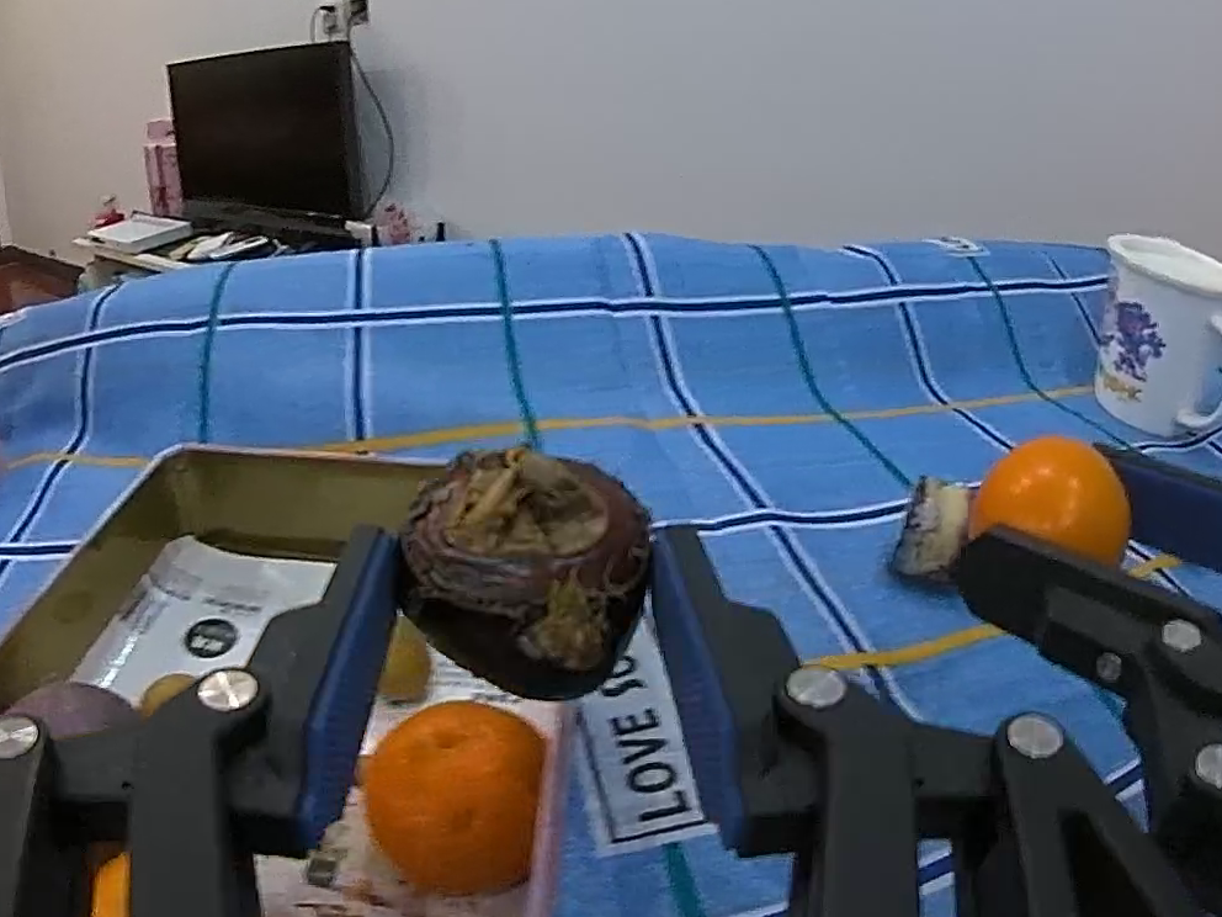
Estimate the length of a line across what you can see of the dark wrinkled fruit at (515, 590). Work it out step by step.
Actual span ~ 3.7 cm
Edges: (491, 682), (552, 456)
Apparent span = sqrt((552 - 491)**2 + (682 - 456)**2) = 234 px
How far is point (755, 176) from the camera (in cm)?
134.5
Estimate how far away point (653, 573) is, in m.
0.11
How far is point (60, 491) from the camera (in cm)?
29.5
